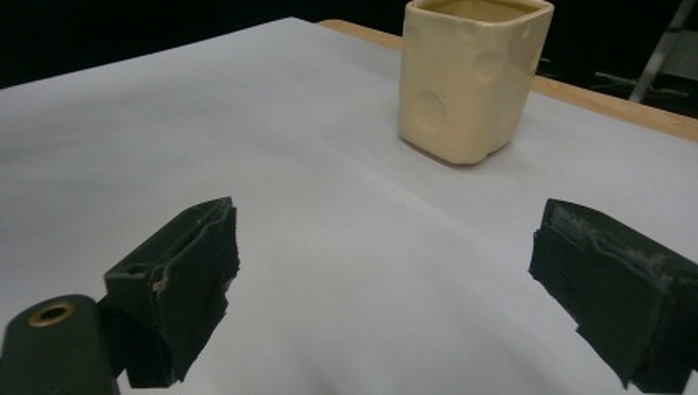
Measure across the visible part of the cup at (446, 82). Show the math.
True size ~ 9.6 cm
Opposite edges: (400, 82), (530, 82)
Size in pixels = 530 - 400 = 130 px
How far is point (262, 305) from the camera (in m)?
0.197
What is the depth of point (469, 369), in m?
0.168
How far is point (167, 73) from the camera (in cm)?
44.7
